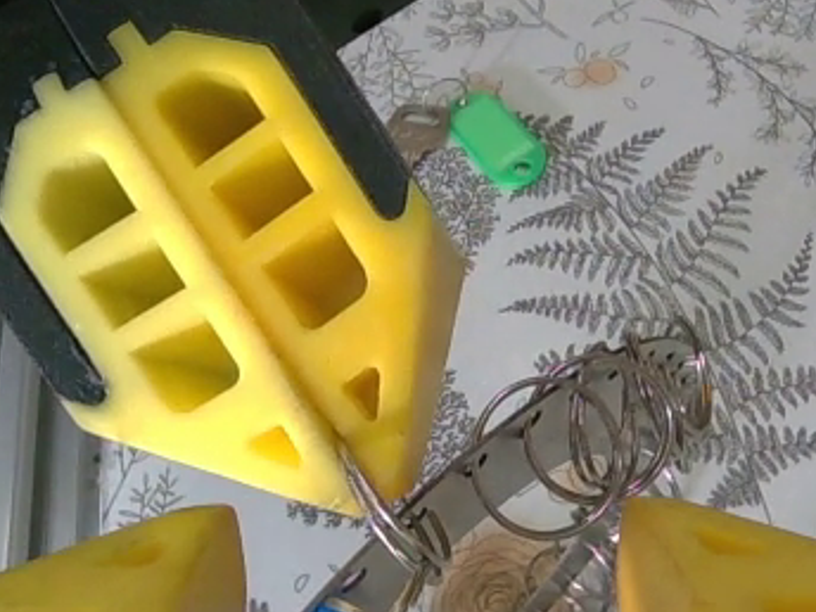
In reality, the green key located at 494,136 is 24 millimetres wide.
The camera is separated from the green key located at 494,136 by 336 millimetres.
